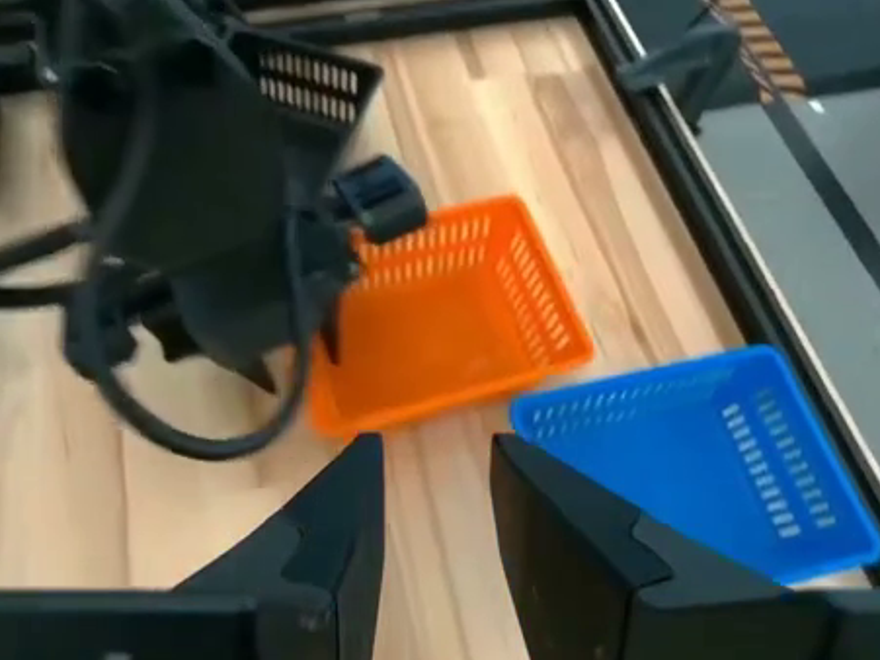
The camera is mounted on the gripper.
Q1. Are my finger tips less than 200 mm off from the orange basket at pixel [461, 327]?
A1. No.

